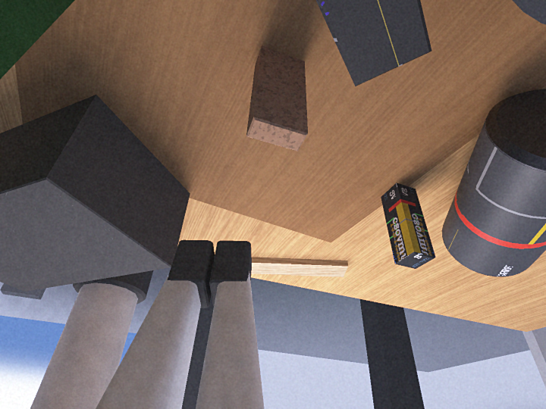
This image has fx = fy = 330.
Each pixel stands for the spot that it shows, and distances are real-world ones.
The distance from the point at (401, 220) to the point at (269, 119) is 5.8in.
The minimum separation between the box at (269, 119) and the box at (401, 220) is 4.8in.
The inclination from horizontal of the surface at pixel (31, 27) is 90°.
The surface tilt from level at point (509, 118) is 90°.
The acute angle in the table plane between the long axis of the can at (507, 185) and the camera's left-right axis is 79°.
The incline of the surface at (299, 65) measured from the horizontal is 90°.
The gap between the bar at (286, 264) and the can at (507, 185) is 4.8in.
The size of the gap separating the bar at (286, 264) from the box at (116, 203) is 4.3in.
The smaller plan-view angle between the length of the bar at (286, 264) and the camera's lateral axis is 1°.
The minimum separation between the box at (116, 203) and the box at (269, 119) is 4.0in.
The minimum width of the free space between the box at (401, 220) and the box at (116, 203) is 6.4in.
